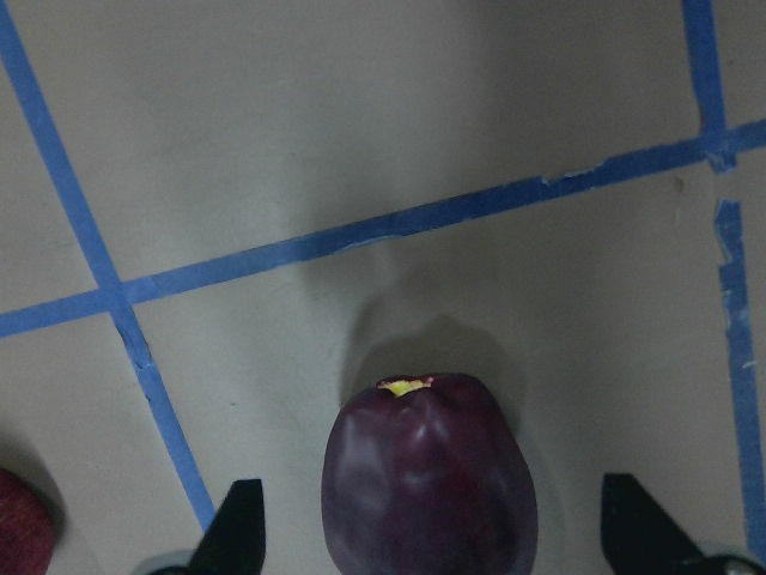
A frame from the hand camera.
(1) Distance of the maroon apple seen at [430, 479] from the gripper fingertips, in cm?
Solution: Roughly 0.4 cm.
